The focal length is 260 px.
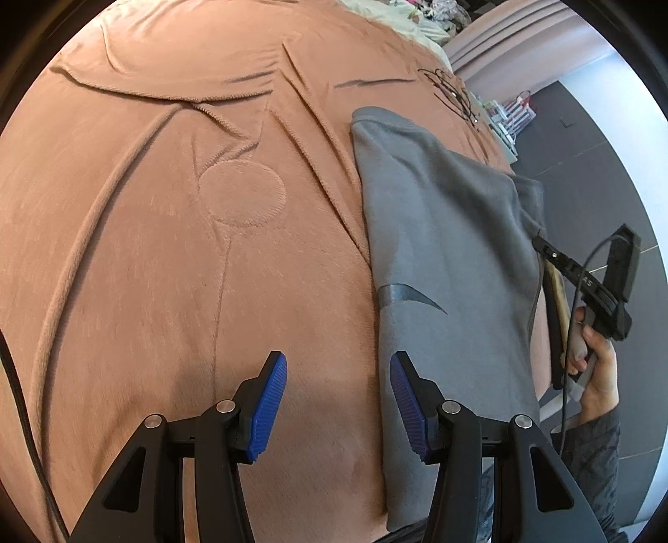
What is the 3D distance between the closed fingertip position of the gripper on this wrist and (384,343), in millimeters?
41

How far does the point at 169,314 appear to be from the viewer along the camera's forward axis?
4.20 inches

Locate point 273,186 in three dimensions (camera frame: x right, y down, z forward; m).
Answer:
(-0.042, -0.067, 0.158)

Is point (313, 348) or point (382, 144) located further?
point (382, 144)

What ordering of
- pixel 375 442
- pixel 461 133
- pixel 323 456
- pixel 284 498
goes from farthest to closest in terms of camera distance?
pixel 461 133, pixel 375 442, pixel 323 456, pixel 284 498

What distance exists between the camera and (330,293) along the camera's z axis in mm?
160

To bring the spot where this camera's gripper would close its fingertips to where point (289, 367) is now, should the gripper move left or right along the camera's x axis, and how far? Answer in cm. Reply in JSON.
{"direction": "left", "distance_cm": 2.5}

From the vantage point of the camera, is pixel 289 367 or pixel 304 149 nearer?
pixel 289 367

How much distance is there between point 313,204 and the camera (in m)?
0.17

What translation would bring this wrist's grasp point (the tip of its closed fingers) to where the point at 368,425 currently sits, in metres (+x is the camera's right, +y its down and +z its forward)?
(0.021, 0.054, 0.020)

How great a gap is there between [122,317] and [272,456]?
10.4 cm

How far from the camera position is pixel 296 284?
15.0 cm

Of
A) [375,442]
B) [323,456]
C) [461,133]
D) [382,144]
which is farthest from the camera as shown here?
[461,133]

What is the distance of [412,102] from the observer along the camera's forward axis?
35.1 centimetres

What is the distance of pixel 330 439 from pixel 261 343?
7.0 centimetres

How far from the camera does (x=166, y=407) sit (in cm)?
9.3

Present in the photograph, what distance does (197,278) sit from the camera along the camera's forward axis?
119mm

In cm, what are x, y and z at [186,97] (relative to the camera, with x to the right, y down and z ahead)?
(-11.3, -14.4, 13.0)

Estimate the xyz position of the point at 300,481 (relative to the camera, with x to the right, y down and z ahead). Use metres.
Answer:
(-0.021, 0.110, 0.116)

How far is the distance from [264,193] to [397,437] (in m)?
0.18

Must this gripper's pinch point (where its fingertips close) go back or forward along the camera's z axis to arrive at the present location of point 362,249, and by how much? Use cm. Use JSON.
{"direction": "forward", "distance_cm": 5.3}

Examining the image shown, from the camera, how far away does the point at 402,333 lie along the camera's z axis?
0.524 feet

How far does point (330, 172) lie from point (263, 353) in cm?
14.1

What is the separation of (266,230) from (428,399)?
0.407 feet

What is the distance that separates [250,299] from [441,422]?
10.7cm

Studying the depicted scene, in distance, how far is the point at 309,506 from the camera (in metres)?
0.11
